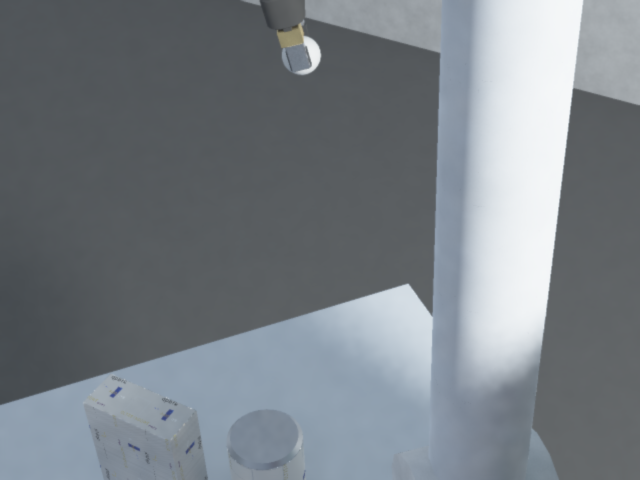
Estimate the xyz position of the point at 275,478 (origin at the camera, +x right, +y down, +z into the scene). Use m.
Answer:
(-0.042, 0.226, 0.926)

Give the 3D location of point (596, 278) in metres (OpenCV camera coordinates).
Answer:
(0.715, 0.099, 2.530)

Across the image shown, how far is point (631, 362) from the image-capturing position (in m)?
2.296

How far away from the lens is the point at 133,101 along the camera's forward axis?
330.4cm

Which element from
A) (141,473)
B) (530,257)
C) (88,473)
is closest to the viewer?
(530,257)

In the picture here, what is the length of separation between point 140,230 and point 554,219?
224.2 centimetres

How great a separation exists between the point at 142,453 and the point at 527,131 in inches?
20.04

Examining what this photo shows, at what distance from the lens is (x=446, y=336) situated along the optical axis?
66.0cm

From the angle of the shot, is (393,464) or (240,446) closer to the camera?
(393,464)

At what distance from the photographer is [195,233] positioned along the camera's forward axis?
273.1 cm

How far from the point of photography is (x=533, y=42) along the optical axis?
515mm

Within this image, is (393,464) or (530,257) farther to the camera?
(393,464)

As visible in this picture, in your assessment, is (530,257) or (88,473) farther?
(88,473)

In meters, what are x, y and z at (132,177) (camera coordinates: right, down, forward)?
(-0.566, -0.189, 2.955)

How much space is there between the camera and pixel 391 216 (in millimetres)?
2763

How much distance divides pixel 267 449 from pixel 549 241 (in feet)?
1.382

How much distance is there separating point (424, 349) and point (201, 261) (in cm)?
152.6

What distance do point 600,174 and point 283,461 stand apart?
2.185 m

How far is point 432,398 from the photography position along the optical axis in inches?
28.30

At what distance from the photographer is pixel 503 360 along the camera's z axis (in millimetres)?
650

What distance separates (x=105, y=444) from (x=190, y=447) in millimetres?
88

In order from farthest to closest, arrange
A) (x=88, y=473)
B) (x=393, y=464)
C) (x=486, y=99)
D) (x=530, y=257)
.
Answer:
(x=88, y=473) > (x=393, y=464) > (x=530, y=257) > (x=486, y=99)

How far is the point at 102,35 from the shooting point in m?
3.691
